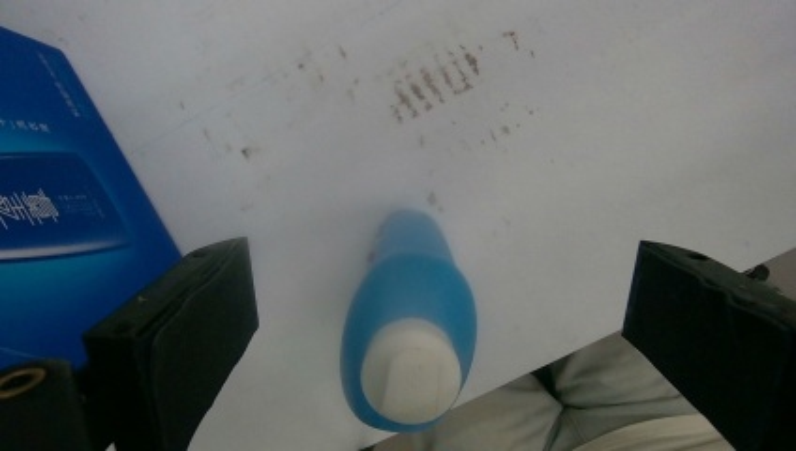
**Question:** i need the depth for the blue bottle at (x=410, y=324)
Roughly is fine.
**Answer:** 14 cm.

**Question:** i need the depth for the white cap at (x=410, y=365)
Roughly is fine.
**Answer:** 13 cm.

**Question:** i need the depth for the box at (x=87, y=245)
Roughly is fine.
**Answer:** 23 cm.

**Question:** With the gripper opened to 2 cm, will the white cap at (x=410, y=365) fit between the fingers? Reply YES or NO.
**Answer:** NO

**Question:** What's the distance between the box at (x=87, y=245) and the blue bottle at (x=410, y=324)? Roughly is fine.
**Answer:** 21 cm or so.

